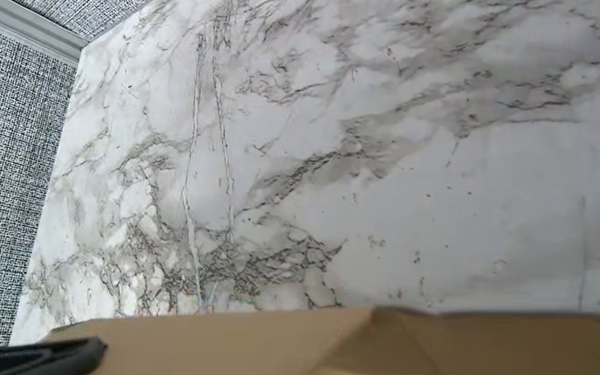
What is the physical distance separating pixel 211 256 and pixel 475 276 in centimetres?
18.3

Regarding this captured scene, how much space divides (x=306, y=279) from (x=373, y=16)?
16.3 centimetres

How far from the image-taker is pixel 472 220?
0.731 ft

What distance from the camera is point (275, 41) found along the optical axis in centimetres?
33.8

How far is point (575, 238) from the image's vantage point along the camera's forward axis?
0.20m

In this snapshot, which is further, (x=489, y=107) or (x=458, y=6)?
(x=458, y=6)

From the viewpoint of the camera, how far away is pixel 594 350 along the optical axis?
0.19 metres

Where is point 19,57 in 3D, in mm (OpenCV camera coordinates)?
(-463, -200, 614)

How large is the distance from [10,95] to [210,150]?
1.552ft

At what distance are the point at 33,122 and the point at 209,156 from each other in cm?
46.4

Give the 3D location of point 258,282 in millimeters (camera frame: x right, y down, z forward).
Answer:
(-31, 59, 292)

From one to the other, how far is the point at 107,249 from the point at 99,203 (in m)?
0.07

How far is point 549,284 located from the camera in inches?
7.90

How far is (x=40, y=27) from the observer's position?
61.9 cm

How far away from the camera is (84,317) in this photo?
1.392 feet

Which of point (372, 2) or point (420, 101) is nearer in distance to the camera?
point (420, 101)

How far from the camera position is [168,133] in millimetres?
405

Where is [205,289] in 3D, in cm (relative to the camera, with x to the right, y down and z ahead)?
(-7.4, 7.2, 32.2)

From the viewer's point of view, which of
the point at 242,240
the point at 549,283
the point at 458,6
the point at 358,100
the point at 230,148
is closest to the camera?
the point at 549,283

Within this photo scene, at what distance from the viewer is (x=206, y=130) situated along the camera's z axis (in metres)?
0.37

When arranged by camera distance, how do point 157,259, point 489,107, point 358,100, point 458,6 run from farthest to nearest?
point 157,259 → point 358,100 → point 458,6 → point 489,107

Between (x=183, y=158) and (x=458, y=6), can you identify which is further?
(x=183, y=158)

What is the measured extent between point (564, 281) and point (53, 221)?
0.55 metres
